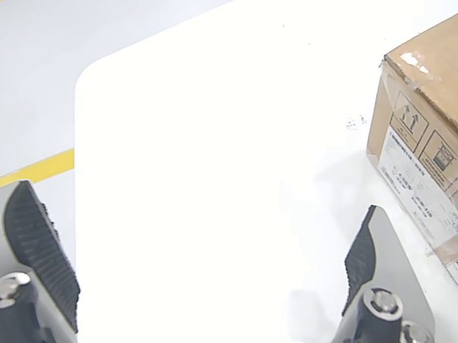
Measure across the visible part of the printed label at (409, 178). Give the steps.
Physical span: about 10.1 cm
Opposite edges: (384, 143), (451, 237)
Apparent span = sqrt((451 - 384)^2 + (237 - 143)^2) = 115 px
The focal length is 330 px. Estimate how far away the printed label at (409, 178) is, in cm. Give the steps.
Depth = focal length * physical span / apparent span = 330 * 10.1 / 115 = 29.0 cm
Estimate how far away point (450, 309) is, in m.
0.301
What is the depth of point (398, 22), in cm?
41.3
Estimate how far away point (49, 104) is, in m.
1.544
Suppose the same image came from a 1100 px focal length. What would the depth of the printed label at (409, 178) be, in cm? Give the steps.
Depth = focal length * physical span / apparent span = 1100 * 10.1 / 115 = 96.6 cm
